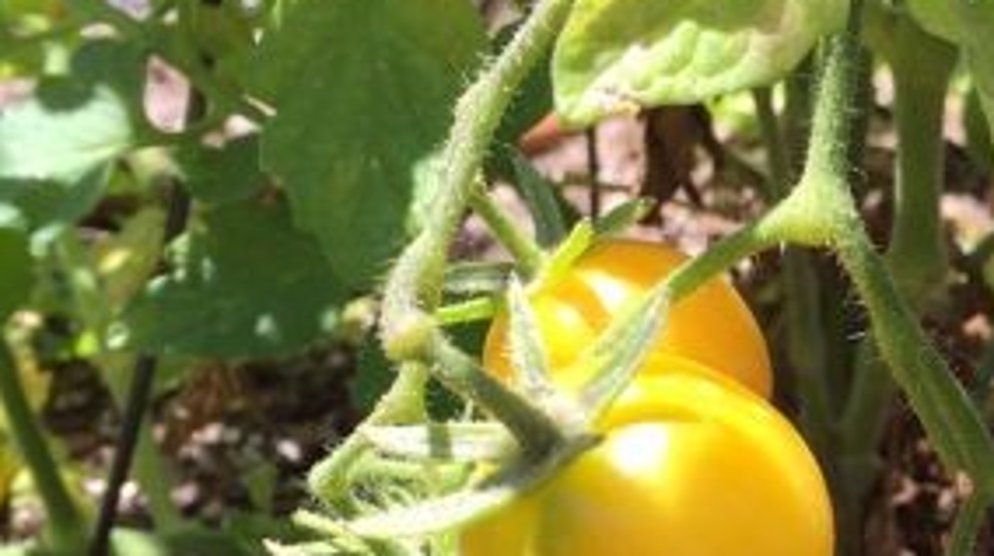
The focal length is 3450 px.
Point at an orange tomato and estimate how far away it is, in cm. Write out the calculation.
Pixel: (617, 284)
Endpoints: (502, 312), (761, 330)
Span in the image = sqrt((761 - 502)**2 + (330 - 312)**2) = 260 px
Real span ~ 2.6 cm
Depth = focal length * real span / span in the image = 3450 * 2.6 / 260 = 34.5 cm
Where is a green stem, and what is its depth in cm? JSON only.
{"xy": [474, 152], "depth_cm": 32.2}
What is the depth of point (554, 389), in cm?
31.3
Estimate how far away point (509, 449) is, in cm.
31.2
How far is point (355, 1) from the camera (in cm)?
45.3
